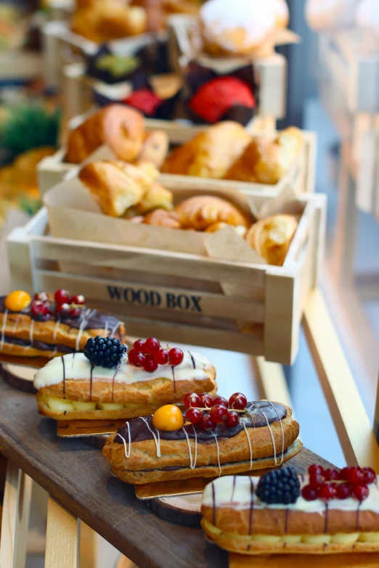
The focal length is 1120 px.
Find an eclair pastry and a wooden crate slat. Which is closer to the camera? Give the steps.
Eclair pastry: at (204, 447), depth ≈ 78.4 cm
Wooden crate slat: at (148, 260), depth ≈ 95.7 cm
Comparison: 78.4 < 95.7
Answer: eclair pastry
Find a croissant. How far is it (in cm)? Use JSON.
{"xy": [209, 151], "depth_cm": 108.0}
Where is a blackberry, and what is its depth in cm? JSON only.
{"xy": [279, 487], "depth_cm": 73.8}
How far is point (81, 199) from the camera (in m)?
1.006
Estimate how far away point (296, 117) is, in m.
1.544
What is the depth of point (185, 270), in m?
0.949
